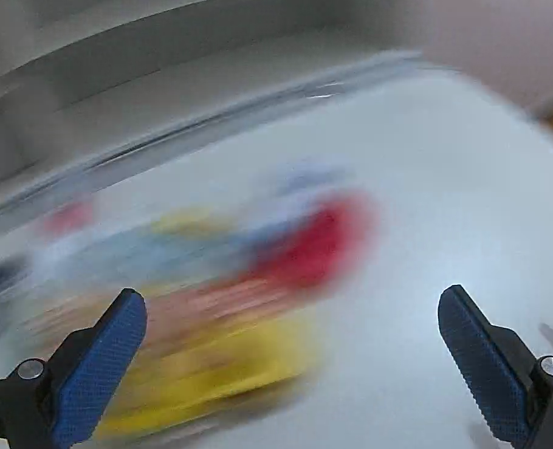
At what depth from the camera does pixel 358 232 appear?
276 mm

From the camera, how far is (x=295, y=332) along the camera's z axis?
23.0 cm

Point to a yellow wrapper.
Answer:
[214, 377]

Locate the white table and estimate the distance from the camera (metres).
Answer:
(409,171), 0.313 metres

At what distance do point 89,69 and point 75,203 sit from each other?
0.717 feet

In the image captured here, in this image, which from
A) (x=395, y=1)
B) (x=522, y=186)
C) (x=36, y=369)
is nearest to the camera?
(x=36, y=369)

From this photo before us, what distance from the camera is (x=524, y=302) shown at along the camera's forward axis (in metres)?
0.22

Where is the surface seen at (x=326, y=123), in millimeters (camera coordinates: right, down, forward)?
(50, -102, 363)

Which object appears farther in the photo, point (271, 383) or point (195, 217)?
point (195, 217)

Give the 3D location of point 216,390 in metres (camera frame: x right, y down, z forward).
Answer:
(-0.030, 0.085, 0.174)

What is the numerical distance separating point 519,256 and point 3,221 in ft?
1.56

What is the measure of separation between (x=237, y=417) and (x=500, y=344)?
168 mm

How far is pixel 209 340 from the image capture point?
180 mm

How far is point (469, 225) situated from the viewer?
27.0 cm

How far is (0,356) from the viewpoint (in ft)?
0.71

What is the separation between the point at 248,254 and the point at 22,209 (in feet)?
0.81

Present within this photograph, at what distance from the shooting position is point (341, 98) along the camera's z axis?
1.285 ft

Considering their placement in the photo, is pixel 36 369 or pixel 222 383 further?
pixel 222 383

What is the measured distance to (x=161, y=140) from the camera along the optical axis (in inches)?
14.38
